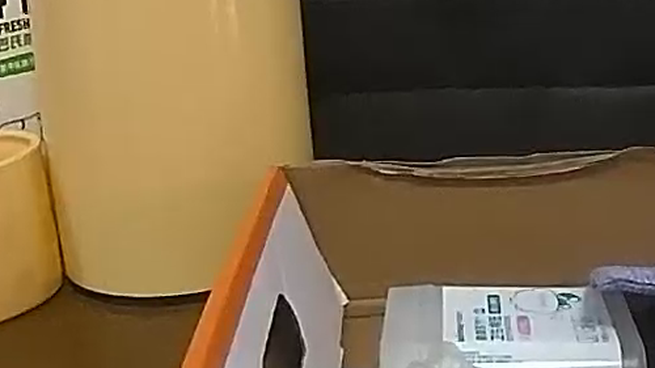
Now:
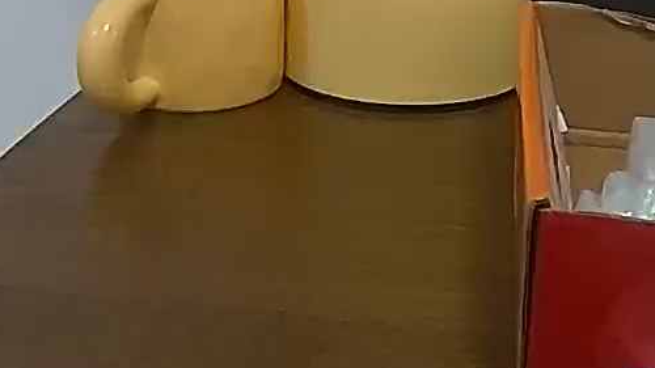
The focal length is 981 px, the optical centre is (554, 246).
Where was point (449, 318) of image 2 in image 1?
out of view
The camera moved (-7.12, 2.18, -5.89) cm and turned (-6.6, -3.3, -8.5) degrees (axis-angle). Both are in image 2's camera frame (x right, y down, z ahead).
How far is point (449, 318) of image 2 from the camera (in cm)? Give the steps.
In image 1: out of view, so can't triangulate
Depth by eye ~ 34.1 cm
